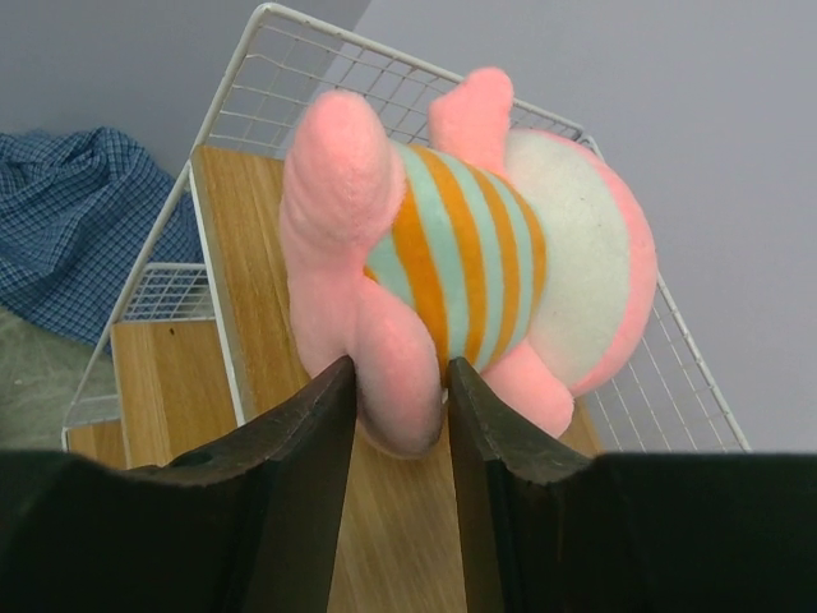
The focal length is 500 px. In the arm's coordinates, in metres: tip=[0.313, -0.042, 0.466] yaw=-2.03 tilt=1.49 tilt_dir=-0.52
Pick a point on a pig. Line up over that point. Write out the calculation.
Pig: at (472, 243)
Where the gripper would land: (400, 366)
Offset right in the picture ≈ 0.004 m
Offset up in the picture ≈ 0.026 m
Picture right, in the arm's axes = (cos(yaw), sin(yaw)) = (cos(-2.03), sin(-2.03)) = (-0.443, -0.896)
Picture up, in the arm's axes = (-sin(yaw), cos(yaw)) = (0.896, -0.443)
Move = offset right × picture right + offset up × picture up = 0.004 × (-0.443, -0.896) + 0.026 × (0.896, -0.443) = (0.022, -0.015) m
Target = tip + move = (0.313, -0.042) + (0.022, -0.015) = (0.335, -0.057) m
Distance to move = √(0.022² + (-0.015)²) = 0.027 m
Already lined up (within 0.02 m)? 0.027 ≥ 0.02, so no
